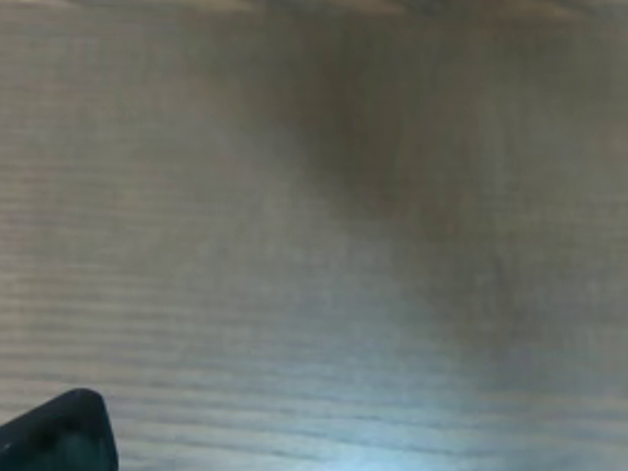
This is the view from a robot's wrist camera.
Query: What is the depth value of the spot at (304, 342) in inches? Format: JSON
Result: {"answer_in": 12.4}
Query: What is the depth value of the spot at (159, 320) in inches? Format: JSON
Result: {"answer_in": 12.8}
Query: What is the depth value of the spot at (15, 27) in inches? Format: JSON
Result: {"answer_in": 13.5}
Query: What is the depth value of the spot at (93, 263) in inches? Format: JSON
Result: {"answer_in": 13.0}
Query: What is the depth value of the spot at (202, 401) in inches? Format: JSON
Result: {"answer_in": 12.6}
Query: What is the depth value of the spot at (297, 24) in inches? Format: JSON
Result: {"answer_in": 12.8}
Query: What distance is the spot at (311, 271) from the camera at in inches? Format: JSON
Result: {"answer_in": 12.5}
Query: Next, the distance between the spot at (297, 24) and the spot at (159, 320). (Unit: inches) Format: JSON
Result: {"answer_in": 5.2}
